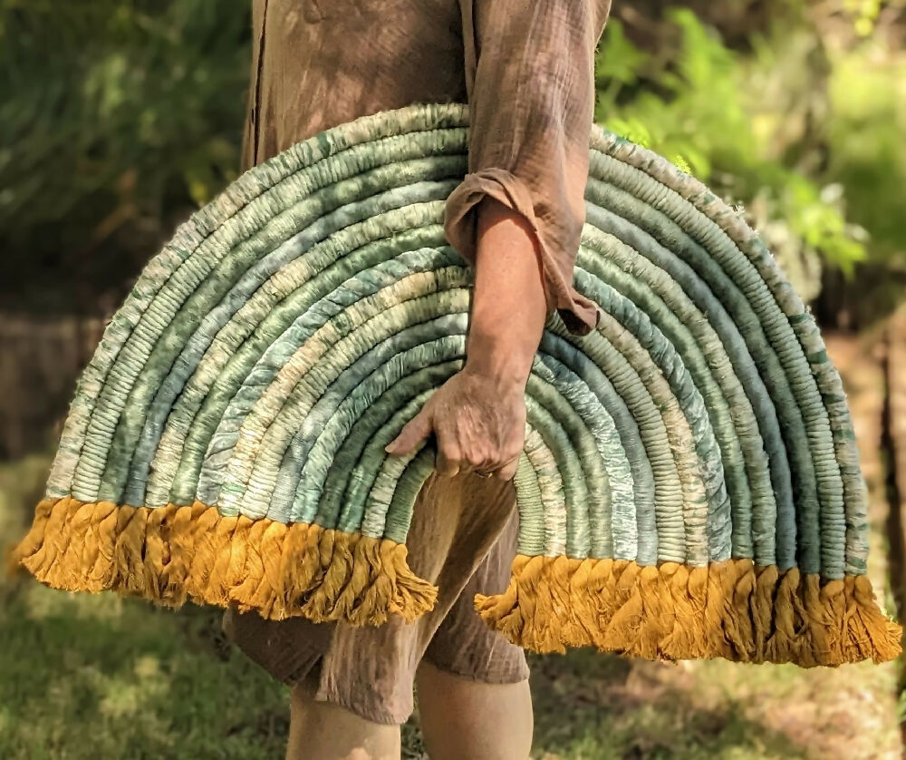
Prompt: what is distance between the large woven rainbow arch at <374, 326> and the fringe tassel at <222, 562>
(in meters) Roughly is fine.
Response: 0.3

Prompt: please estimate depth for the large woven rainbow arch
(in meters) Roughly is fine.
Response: 1.6

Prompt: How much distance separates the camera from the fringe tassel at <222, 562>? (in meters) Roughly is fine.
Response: 1.6

